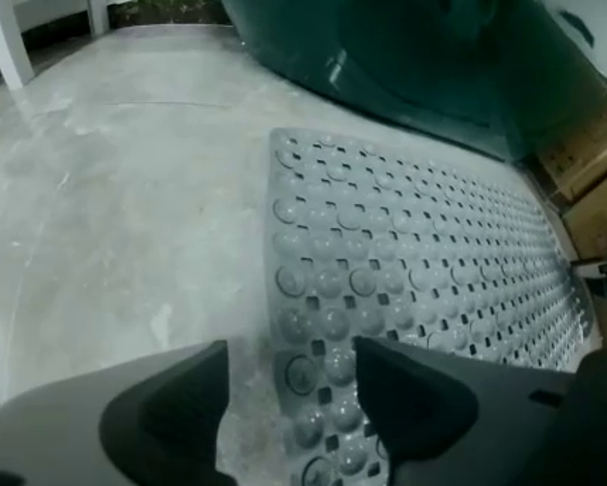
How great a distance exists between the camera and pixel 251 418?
9.7 cm

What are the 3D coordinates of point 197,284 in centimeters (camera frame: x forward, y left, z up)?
(12.7, 6.8, -2.6)

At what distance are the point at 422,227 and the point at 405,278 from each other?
46mm

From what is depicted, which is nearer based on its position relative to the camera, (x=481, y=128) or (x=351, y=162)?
(x=351, y=162)

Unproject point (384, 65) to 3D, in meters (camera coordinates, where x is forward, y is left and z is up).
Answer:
(0.221, -0.106, 0.229)

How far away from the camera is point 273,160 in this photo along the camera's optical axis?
0.626 ft

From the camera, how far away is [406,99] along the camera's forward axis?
259 mm

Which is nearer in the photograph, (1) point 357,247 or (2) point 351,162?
(1) point 357,247

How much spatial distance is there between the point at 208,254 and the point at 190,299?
33mm

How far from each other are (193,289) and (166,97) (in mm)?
259

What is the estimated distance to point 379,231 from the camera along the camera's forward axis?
141 millimetres

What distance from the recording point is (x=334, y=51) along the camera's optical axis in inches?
8.74

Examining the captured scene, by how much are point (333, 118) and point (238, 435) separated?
13.42 inches

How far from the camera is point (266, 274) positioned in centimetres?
14.0

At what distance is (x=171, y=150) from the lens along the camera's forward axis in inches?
6.80

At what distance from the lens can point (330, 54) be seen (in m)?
0.227

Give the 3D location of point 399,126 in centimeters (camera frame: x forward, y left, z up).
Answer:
(32.0, -16.4, 19.7)

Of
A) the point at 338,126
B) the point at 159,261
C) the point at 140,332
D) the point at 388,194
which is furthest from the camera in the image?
the point at 338,126

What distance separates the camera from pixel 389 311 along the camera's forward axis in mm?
121

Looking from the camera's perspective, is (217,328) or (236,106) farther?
(236,106)

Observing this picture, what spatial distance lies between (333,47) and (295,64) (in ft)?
0.218

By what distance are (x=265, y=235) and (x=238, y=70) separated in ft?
1.068

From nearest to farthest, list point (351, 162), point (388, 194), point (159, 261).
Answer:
point (159, 261) < point (388, 194) < point (351, 162)
